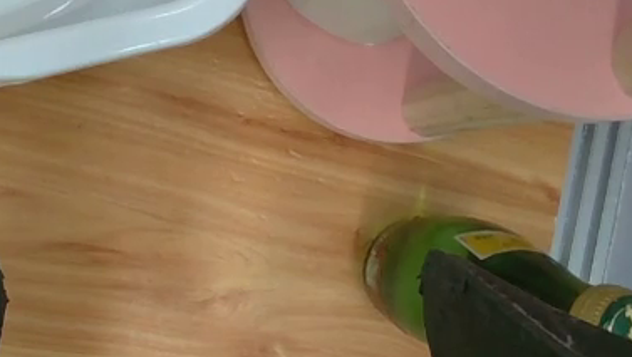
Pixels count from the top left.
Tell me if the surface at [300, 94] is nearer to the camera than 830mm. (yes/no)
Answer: Yes.
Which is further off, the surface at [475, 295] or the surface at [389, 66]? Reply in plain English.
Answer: Comparing the surface at [475, 295] with the surface at [389, 66], the object at greater depth is the surface at [389, 66].
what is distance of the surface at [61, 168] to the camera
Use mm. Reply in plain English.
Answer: The camera sees the surface at [61, 168] at a depth of 382mm.
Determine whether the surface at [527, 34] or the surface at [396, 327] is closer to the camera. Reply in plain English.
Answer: Weighing the surface at [527, 34] against the surface at [396, 327] for camera distance, the nearer is the surface at [527, 34].
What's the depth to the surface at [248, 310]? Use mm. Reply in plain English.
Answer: From the viewpoint of this photo, the surface at [248, 310] is 412mm away.
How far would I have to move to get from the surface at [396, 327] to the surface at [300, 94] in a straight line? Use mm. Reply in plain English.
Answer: The surface at [396, 327] and the surface at [300, 94] sit about 151mm from each other.
